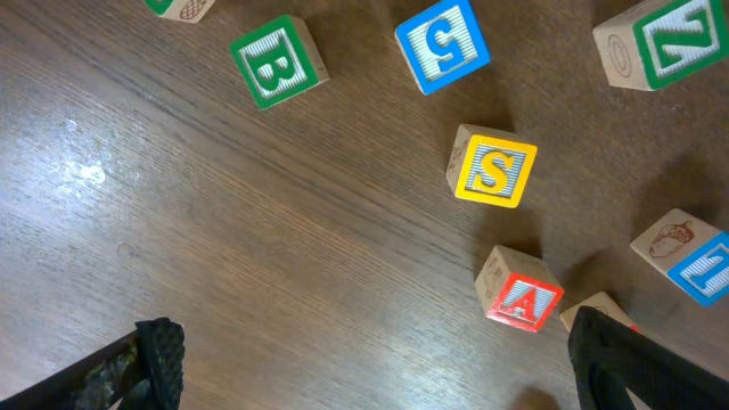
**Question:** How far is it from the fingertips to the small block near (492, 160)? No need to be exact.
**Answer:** I estimate 10 cm.

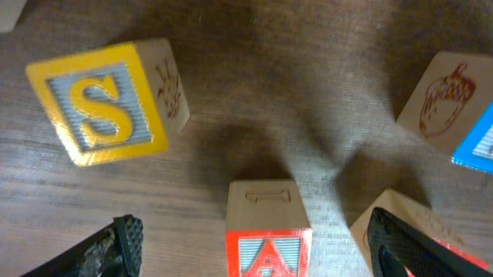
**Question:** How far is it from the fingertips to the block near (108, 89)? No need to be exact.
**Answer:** I estimate 7 cm.

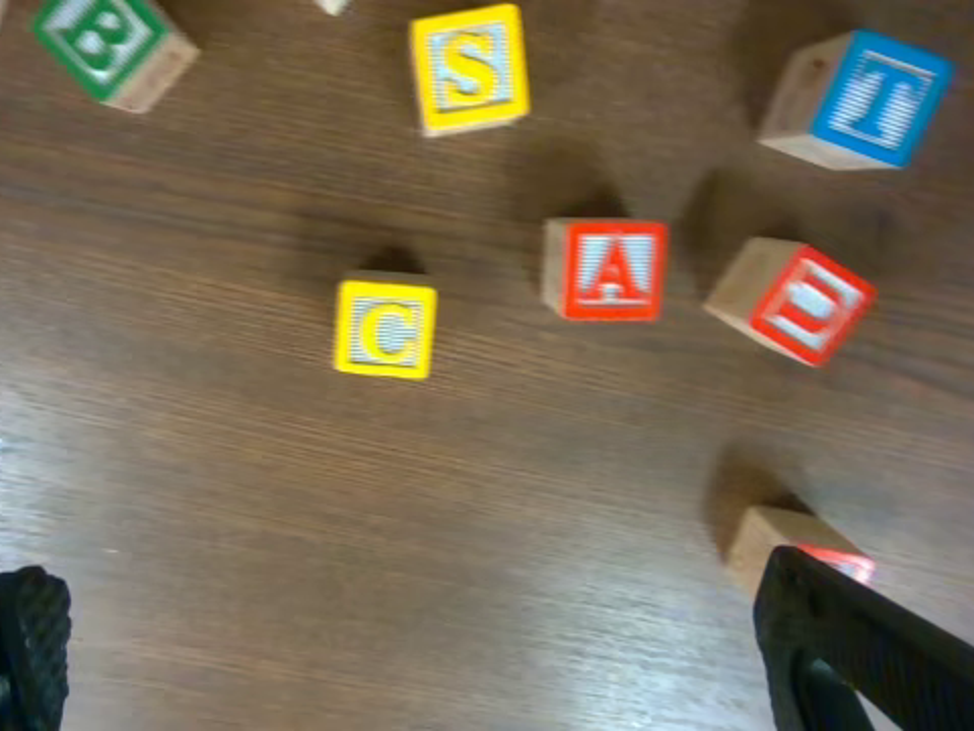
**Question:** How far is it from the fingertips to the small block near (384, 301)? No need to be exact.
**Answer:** I estimate 12 cm.

